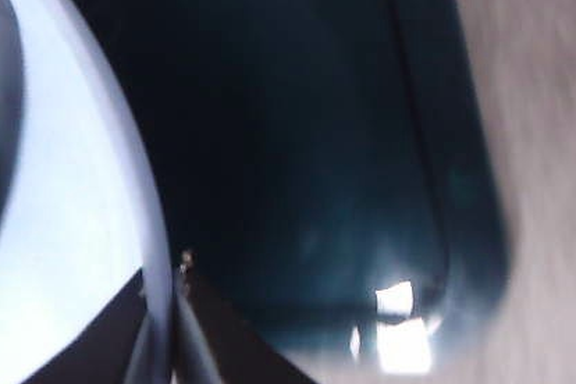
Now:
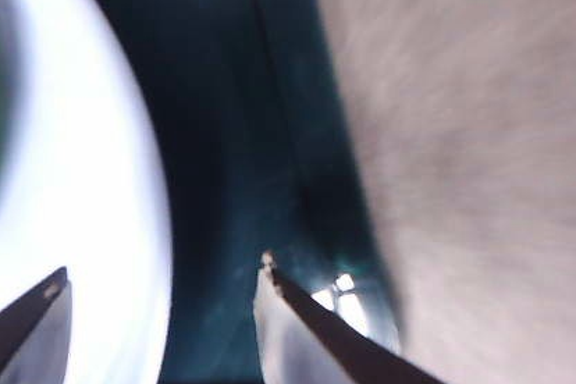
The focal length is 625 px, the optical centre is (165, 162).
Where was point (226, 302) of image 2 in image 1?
[330, 222]
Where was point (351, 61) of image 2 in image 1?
out of view
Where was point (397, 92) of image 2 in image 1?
[524, 6]
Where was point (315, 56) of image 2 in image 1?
out of view
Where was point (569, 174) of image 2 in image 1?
out of view
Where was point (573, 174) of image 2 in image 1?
out of view
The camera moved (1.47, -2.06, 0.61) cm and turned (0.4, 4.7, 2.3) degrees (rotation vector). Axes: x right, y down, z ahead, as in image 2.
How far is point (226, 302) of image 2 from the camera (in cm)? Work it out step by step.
Match in image 1: (330, 222)
Lens distortion: small
With the camera's turn undone = (330, 222) rotated by (-0.4, -4.7, -2.3) degrees = (279, 220)
Parallax in y = 220 − 302 = -82 px
Pixels from centre = 220 − 162 = 58 px
Depth = (focal length × move down − pixels from centre × move ahead) ÷ parallax = (625 × (-2.06) − 58 × 0.61) ÷ (-82) = (-1287.5 − 35.38) ÷ (-82) = -1322.88 ÷ (-82) = 16.1 cm
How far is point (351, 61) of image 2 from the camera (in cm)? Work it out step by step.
Match in image 1: out of view, so can't triangulate
Depth by eye ≈ 14.1 cm
